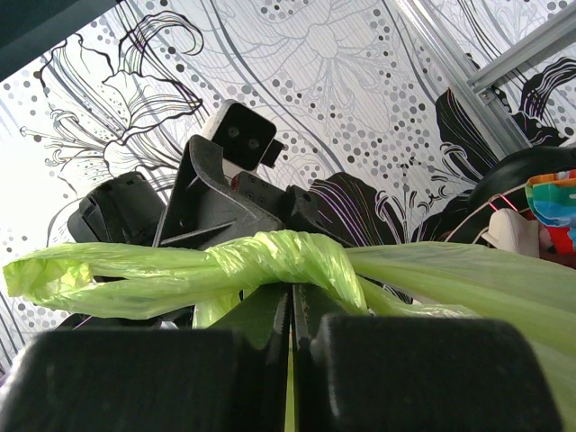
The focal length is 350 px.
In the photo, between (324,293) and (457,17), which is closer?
(324,293)

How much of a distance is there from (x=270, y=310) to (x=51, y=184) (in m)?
0.706

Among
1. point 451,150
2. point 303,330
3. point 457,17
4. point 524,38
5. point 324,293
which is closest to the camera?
point 303,330

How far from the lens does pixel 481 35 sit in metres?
0.607

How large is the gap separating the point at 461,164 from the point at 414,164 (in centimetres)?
10.1

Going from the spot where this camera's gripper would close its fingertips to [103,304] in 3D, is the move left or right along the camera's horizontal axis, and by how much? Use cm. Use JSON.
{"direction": "left", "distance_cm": 7.3}

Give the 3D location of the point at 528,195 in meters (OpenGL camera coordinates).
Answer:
(0.338, 0.036, -0.489)

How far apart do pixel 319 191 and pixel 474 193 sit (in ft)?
0.911

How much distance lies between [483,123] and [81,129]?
78.0 centimetres

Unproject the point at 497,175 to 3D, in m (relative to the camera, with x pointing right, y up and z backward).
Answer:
(0.344, 0.075, -0.574)

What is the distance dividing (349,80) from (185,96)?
318mm

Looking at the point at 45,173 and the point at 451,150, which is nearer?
the point at 45,173

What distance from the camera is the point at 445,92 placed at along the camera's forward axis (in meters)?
0.705

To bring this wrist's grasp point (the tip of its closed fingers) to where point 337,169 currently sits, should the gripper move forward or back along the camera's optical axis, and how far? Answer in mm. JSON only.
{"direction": "forward", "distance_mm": 537}

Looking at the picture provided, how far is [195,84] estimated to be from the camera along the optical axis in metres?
0.660

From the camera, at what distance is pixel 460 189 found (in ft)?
2.334

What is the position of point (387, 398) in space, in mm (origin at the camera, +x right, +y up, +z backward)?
(9, -15, -30)

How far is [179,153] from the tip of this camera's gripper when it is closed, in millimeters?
568

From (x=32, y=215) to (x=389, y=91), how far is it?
2.354ft

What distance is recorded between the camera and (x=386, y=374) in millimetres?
32

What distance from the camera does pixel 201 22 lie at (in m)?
0.660

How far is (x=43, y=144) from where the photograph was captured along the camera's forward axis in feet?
2.090

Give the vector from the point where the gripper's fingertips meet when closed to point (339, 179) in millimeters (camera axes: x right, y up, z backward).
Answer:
(99, 100, -538)

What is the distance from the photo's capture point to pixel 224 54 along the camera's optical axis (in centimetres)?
66.4

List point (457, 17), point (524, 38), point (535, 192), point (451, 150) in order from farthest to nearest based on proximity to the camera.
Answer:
point (451, 150) → point (457, 17) → point (524, 38) → point (535, 192)

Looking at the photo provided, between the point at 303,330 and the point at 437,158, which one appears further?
the point at 437,158

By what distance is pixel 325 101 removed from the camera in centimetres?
68.2
